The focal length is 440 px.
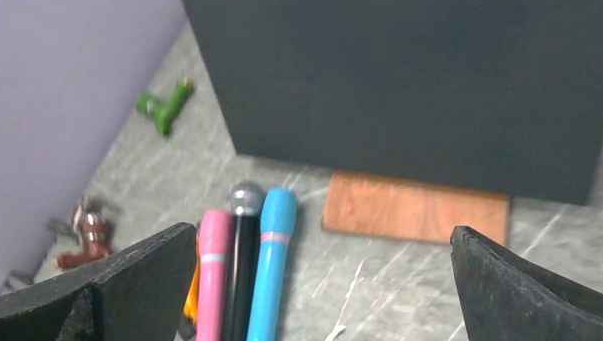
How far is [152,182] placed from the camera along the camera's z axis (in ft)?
2.344

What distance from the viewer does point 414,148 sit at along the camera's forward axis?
0.477 meters

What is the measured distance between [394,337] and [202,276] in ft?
0.823

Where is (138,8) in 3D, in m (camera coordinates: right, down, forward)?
(-0.293, -0.293, 0.814)

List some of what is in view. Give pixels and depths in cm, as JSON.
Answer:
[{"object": "blue microphone", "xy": [267, 276], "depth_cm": 53.0}, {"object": "green clamp", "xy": [164, 106], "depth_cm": 74.9}]

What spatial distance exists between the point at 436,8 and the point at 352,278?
1.029ft

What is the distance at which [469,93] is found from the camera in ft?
1.329

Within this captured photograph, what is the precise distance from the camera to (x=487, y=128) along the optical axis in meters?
0.419

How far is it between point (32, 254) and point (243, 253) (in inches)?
16.53

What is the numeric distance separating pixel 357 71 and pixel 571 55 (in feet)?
0.647

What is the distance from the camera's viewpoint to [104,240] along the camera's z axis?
0.686 meters

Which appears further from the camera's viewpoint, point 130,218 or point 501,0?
point 130,218

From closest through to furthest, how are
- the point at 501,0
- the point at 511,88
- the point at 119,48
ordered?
the point at 501,0
the point at 511,88
the point at 119,48

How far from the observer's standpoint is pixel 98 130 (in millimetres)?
802

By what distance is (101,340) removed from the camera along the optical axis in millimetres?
94

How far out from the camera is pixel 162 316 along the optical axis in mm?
124

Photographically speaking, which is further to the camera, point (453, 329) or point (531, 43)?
point (453, 329)

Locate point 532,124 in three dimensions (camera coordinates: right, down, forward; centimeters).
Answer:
(21.9, -4.4, 39.3)
